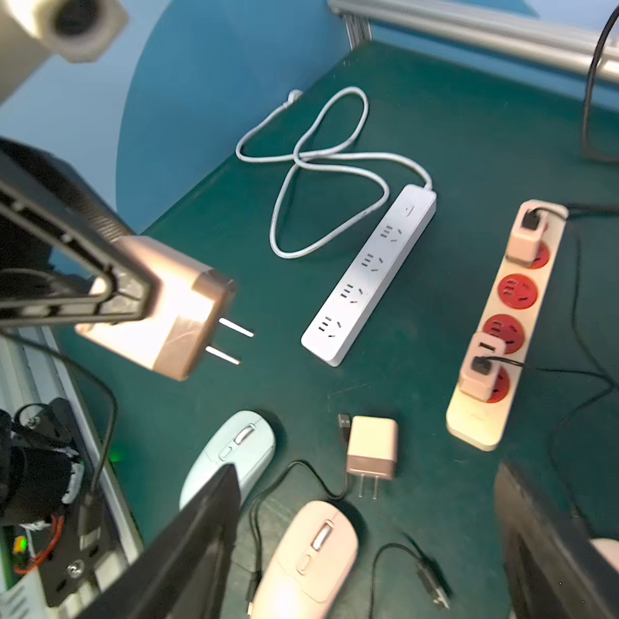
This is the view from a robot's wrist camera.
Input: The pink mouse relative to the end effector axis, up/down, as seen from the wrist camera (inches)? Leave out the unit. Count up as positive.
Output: -8.2
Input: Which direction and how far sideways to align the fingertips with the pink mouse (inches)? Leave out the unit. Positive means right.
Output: -1.5
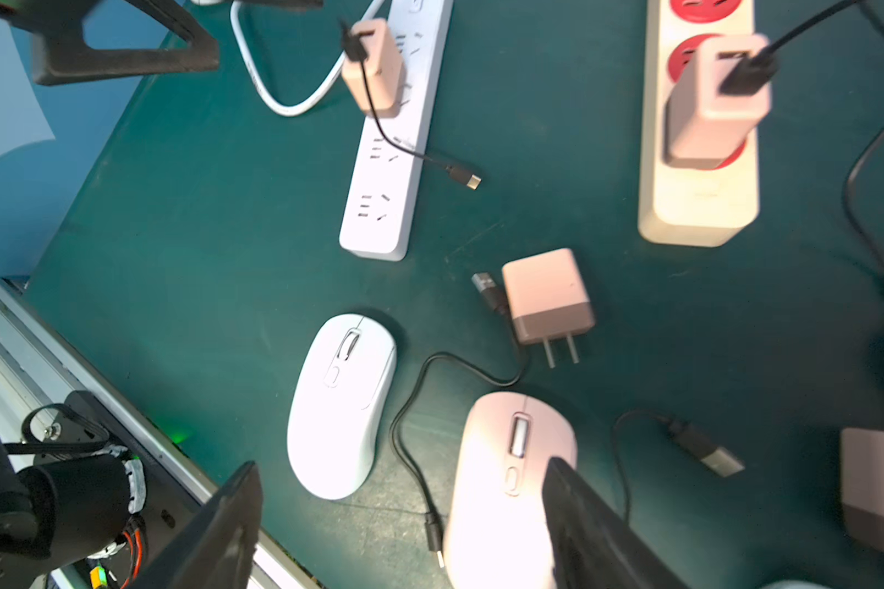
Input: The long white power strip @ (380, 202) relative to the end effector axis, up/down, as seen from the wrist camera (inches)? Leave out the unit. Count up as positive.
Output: 0.7
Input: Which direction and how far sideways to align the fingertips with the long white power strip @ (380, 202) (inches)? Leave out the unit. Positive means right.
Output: -0.4
